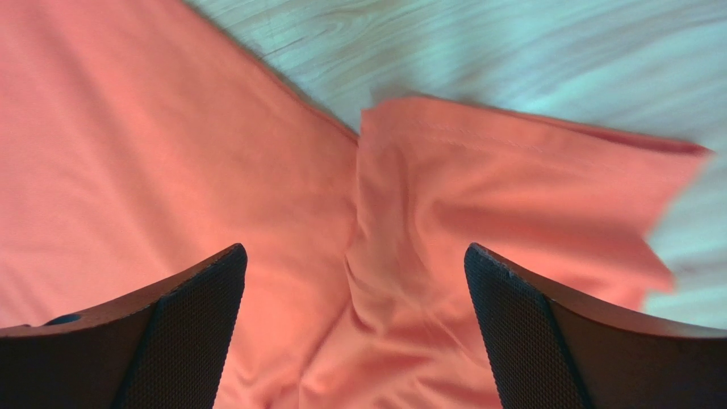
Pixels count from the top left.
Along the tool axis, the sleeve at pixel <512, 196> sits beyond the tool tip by 37 mm.
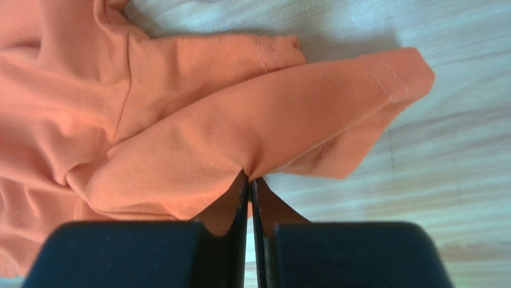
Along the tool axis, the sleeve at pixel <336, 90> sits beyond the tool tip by 5 mm.
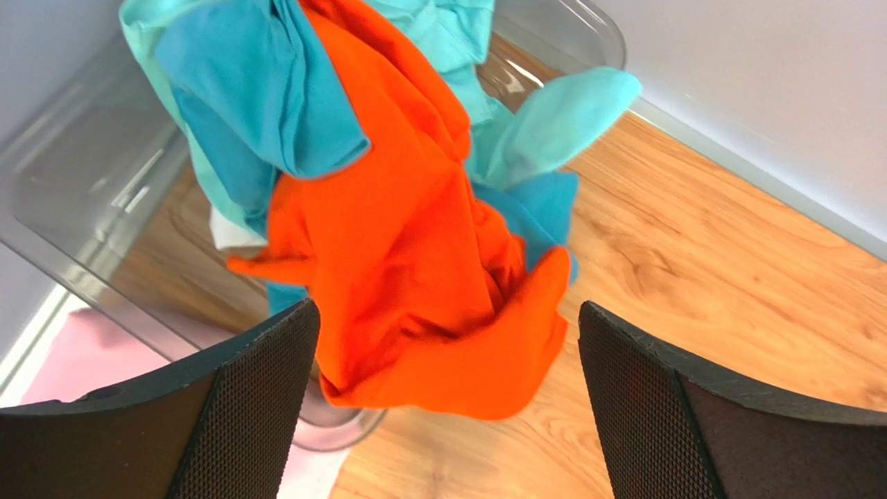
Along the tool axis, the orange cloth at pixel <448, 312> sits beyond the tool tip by 69 mm.
